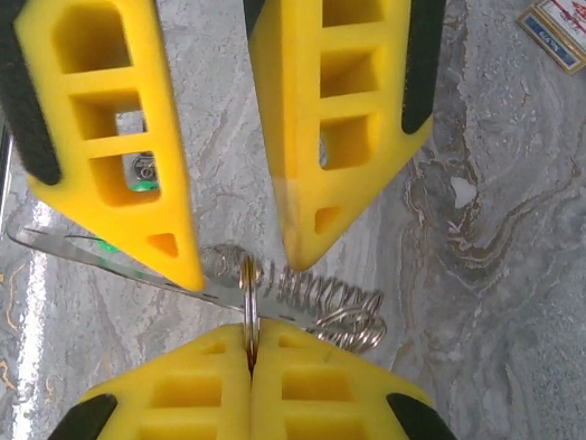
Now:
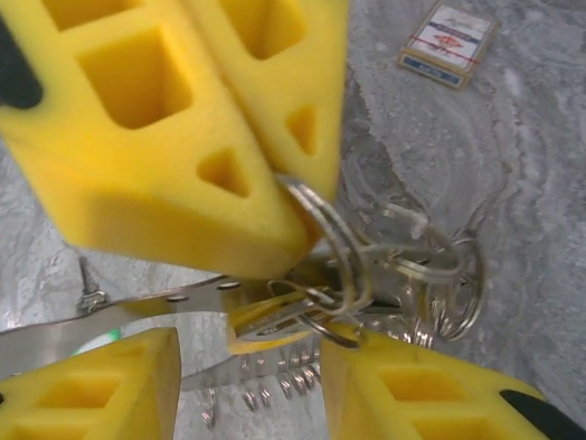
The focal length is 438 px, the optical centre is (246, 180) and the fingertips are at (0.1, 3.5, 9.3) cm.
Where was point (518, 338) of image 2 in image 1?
[508, 325]
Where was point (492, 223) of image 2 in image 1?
[535, 218]
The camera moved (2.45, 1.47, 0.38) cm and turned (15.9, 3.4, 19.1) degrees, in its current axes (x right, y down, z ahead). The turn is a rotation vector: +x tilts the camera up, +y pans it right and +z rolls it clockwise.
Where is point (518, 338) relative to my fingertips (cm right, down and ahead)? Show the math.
Same point in image 1: (508, 325)
Lens distortion: small
With the camera's turn undone = (508, 325) rotated by (-15.9, -3.4, -19.1) degrees = (556, 363)
Disparity in x = 556 - 518 = 38 px
Pixels from centre = 556 - 246 = 310 px
Depth = (focal length * move right - pixels from centre * move ahead) / disparity = (438 * 2.45 - 310 * 0.38) / 38 = (1073.1 - 117.8) / 38 = 955.3 / 38 = 25.1 cm
Right of the camera ~ 15.8 cm
Down from the camera ~ 9.2 cm
Offset = (right, down, depth) - fingertips = (15.8, 9.2, 25.1) - (0.1, 3.5, 9.3) = (15.7, 5.7, 15.8) cm
Is that point where the fingertips would close? no
